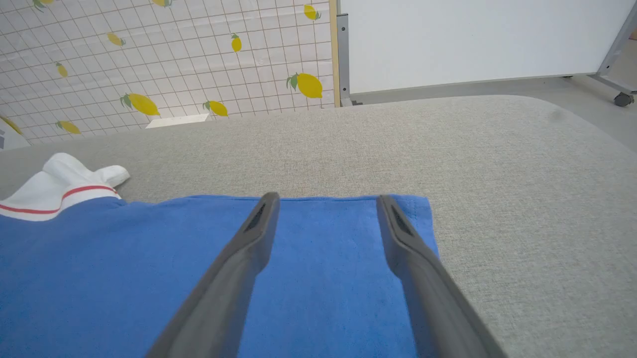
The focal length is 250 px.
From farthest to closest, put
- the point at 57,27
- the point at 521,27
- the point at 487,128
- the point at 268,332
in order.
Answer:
the point at 521,27, the point at 57,27, the point at 487,128, the point at 268,332

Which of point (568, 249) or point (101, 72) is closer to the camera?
point (568, 249)

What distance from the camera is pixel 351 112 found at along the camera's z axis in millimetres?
349

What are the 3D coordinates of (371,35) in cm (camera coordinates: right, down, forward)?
(18.6, -49.5, 84.2)

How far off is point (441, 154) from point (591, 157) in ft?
0.531

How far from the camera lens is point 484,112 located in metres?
0.325

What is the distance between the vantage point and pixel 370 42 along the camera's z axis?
857 millimetres

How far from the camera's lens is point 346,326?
0.473 feet

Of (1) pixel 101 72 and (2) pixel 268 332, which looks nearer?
(2) pixel 268 332

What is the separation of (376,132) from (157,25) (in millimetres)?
717

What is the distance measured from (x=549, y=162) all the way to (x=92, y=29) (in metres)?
1.033

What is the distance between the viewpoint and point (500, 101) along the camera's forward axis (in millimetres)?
350

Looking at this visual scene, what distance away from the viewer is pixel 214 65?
731 millimetres

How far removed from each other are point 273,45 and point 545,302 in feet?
2.505

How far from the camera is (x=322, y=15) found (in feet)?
2.128

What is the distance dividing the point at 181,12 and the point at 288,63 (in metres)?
0.305

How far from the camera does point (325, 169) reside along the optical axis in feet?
0.831

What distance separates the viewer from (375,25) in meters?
0.823

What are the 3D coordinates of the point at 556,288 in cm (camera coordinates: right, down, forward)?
(15.8, 7.3, 15.5)

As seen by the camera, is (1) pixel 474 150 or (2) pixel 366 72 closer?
(1) pixel 474 150

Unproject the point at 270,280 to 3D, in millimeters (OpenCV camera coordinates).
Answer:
(-32, 70, 168)

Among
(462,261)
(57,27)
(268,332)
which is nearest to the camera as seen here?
(268,332)

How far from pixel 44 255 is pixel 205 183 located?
0.463 ft
